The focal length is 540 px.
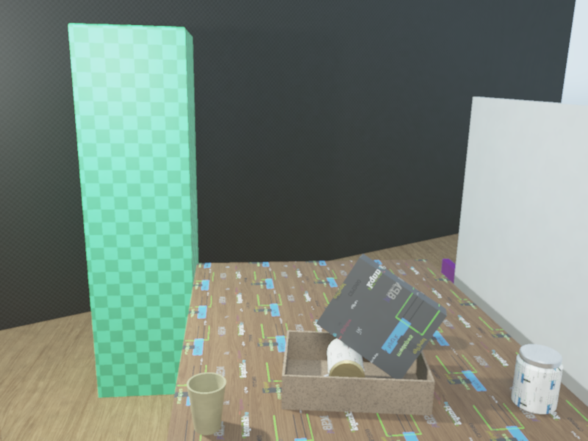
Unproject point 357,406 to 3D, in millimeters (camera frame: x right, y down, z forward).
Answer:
(127, 372, 1076)

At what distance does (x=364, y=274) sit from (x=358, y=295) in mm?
47

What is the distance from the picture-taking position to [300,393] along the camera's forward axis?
1.073 meters

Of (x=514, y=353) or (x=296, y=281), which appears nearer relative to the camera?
(x=514, y=353)

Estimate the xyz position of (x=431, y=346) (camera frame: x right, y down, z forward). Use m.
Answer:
(0.345, 0.317, 1.354)

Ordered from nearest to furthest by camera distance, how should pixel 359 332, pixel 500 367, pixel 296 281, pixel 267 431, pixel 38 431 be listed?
pixel 267 431, pixel 359 332, pixel 500 367, pixel 296 281, pixel 38 431

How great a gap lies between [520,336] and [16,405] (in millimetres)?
1930

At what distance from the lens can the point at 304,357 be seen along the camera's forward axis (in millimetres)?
1269

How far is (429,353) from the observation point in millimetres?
1317

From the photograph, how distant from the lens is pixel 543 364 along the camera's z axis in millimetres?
1054

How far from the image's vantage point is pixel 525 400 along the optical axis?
108.5cm

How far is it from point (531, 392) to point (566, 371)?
38.8 centimetres

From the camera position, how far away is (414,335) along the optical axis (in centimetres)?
109.6

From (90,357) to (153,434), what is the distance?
718 mm

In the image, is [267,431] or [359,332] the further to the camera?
[359,332]

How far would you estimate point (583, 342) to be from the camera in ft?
4.321

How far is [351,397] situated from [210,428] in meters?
0.281

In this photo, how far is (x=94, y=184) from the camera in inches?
79.35

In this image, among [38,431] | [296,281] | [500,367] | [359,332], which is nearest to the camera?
[359,332]

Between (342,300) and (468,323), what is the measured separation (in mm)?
536

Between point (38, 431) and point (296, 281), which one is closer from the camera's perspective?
point (296, 281)

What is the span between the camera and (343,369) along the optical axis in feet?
3.577

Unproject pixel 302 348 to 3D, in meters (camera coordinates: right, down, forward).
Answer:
(0.020, 0.301, 1.264)
